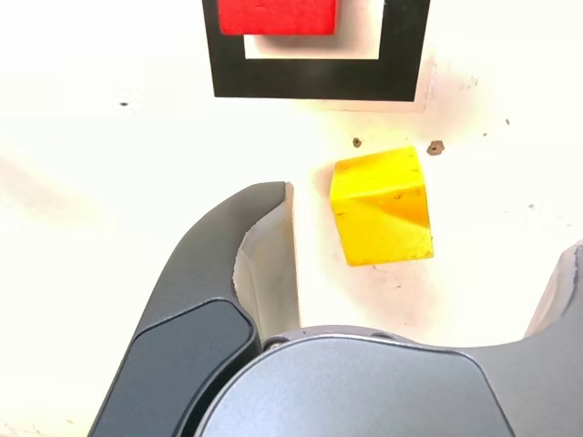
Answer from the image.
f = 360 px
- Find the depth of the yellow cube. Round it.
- approx. 6 inches
